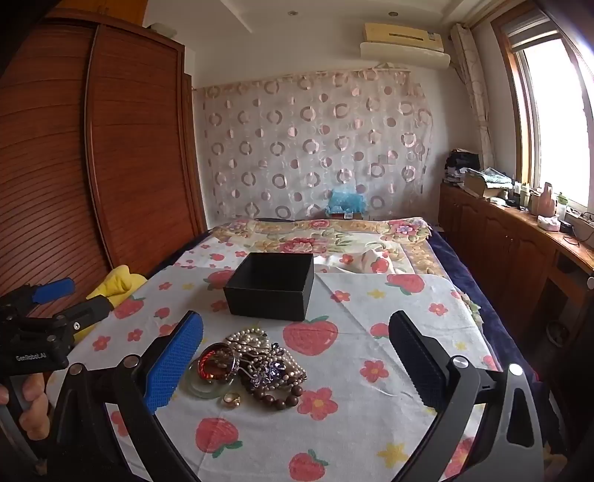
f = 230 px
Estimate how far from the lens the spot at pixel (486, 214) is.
116.7cm.
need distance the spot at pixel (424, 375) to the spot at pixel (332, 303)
31.5cm.
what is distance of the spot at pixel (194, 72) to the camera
176.2cm.
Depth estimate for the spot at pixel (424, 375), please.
6.6cm.
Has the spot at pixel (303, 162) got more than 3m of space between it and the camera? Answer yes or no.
No.
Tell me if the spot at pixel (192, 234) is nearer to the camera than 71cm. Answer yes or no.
No.
